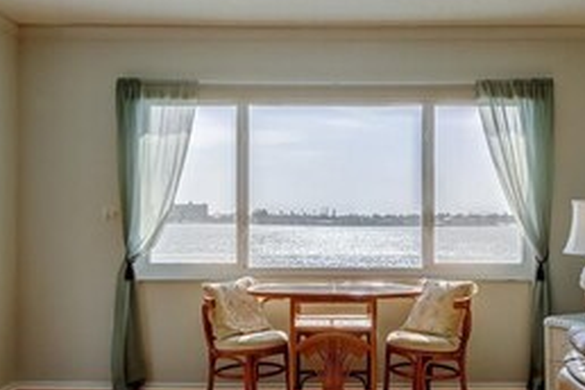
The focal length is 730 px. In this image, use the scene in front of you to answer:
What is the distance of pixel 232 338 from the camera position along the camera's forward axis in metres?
4.57

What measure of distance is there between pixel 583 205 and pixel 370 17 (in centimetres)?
184

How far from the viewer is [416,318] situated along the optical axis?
4665 mm

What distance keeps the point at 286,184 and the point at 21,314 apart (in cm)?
209

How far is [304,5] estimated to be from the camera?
459 centimetres

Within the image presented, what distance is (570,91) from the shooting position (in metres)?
5.07

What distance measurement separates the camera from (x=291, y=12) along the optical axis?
4763 mm

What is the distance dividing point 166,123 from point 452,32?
213 cm

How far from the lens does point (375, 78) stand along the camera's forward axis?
5150 millimetres

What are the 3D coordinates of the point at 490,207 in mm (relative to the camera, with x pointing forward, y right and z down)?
(5183, 1437, 85)

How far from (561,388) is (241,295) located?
203cm

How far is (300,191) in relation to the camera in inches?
207

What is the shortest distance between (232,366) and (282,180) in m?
1.33

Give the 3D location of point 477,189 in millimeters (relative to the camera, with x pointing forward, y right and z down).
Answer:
(5181, 1339, -46)

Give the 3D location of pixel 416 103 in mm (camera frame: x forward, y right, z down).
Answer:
(5184, 900, -669)

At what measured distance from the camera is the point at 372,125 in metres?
5.24

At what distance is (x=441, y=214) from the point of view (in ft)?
17.1

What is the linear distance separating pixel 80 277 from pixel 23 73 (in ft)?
4.98
